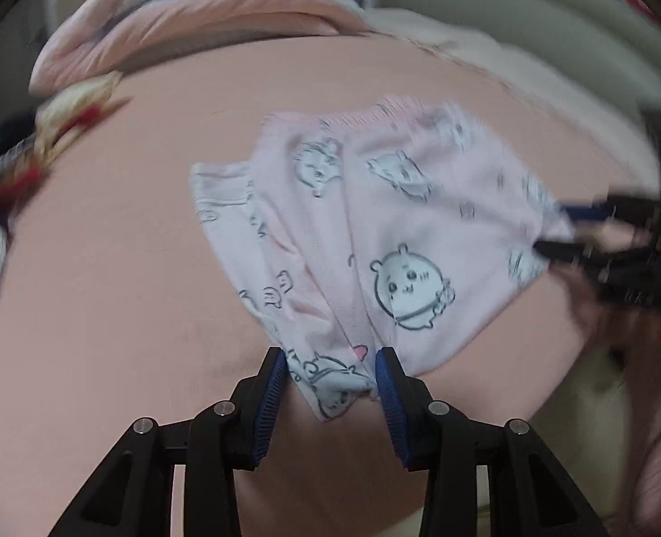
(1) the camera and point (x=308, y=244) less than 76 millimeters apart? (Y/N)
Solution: N
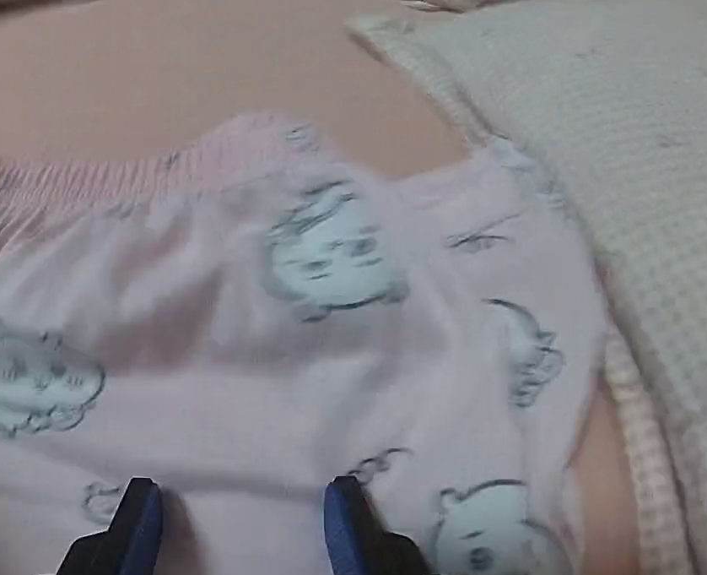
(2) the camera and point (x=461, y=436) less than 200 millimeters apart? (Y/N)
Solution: Y
